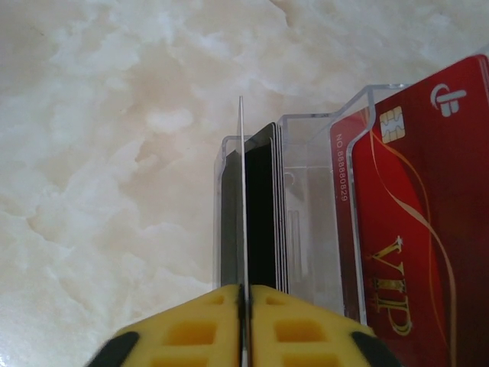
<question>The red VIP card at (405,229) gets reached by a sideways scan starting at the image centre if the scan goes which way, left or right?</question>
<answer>right</answer>
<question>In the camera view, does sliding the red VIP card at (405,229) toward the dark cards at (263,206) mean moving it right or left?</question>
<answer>left</answer>
